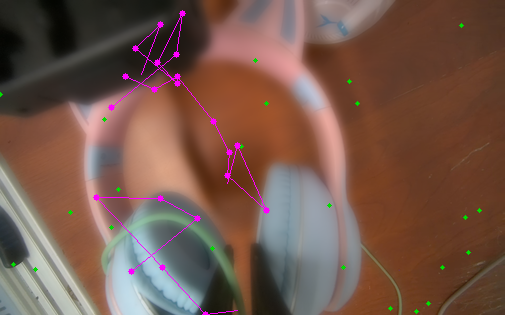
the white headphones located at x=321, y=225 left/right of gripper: Right.
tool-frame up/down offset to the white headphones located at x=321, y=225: 0.012 m up.
